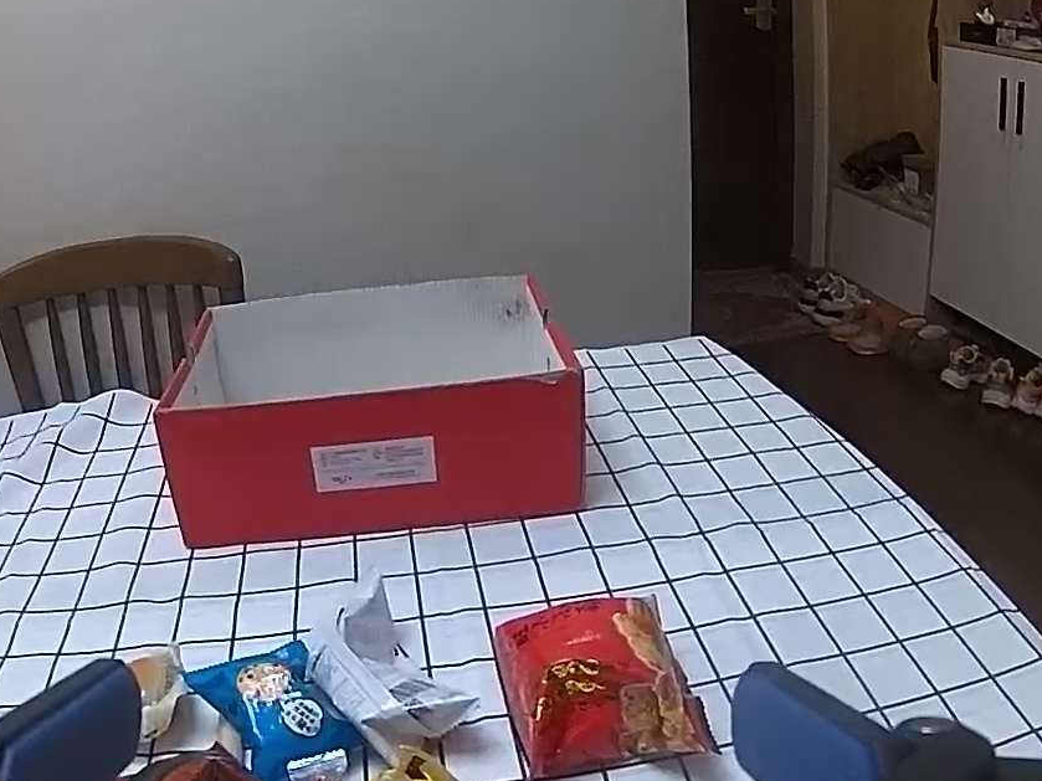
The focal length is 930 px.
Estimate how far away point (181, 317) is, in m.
1.425
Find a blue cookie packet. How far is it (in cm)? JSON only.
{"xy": [285, 719], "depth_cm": 42.9}
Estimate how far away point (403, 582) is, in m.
0.581
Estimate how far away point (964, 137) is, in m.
2.234
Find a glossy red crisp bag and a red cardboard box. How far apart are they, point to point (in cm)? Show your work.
Glossy red crisp bag: pixel (595, 690), depth ≈ 41.4 cm
Red cardboard box: pixel (401, 405), depth ≈ 58.1 cm
Offset in the image plane ≈ 17.0 cm
Depth offset = 58.1 - 41.4 = 16.7 cm
Total distance = √(offset in the image plane² + depth offset²) = √(17.0² + 16.7²) = 23.8 cm
